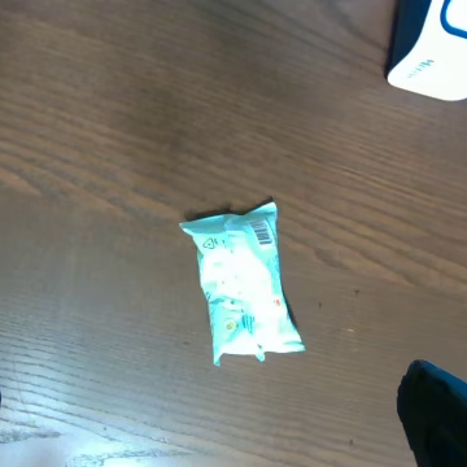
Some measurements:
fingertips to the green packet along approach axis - 0.228 metres.
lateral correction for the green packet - 0.031 metres to the right.
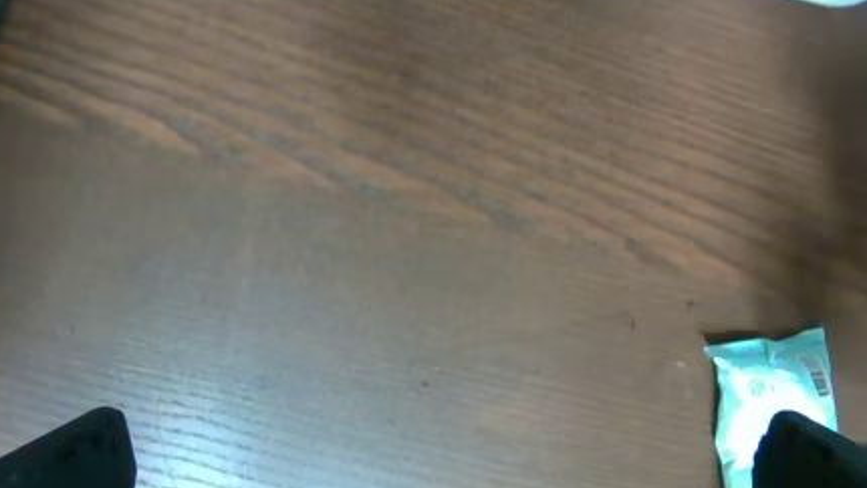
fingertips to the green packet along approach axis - 0.241 metres.
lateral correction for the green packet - 0.202 metres to the right.
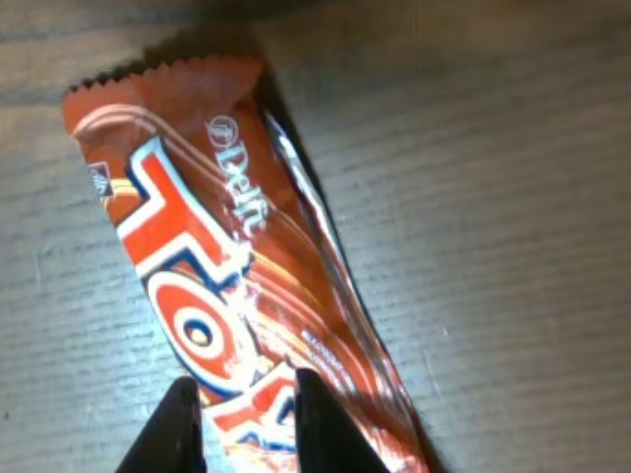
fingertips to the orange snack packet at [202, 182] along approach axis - 0.049 metres.
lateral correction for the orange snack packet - 0.006 metres to the left.
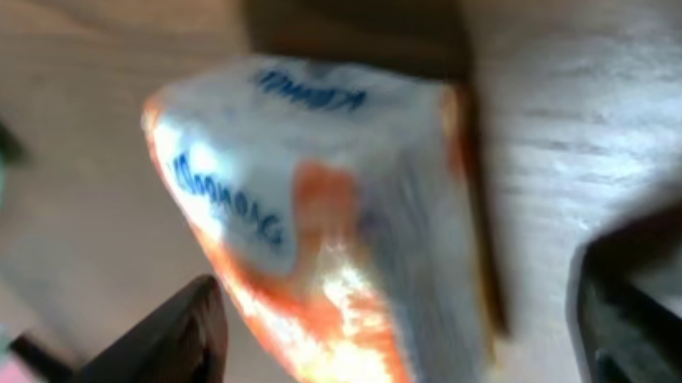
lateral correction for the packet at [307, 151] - 0.010 metres to the left.
